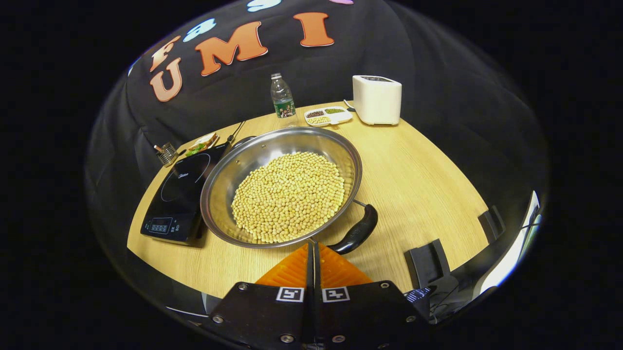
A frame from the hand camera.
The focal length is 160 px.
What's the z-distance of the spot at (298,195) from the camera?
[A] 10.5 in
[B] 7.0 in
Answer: A
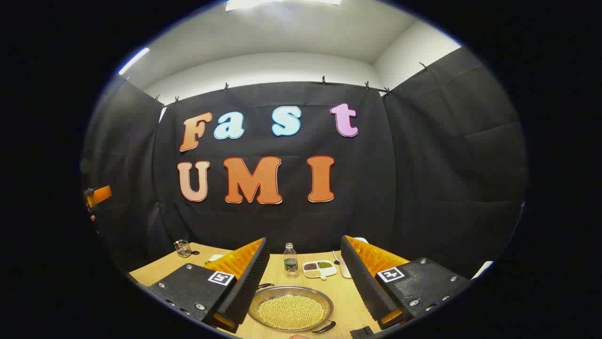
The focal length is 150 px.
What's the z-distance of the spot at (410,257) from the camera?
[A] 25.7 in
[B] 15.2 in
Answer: A
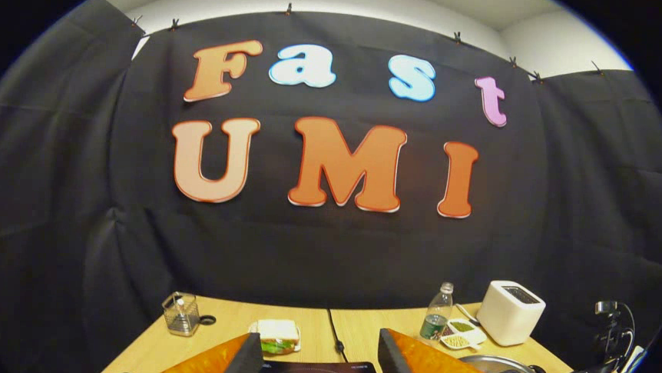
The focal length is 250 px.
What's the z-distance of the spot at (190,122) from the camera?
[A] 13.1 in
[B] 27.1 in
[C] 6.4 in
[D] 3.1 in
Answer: B
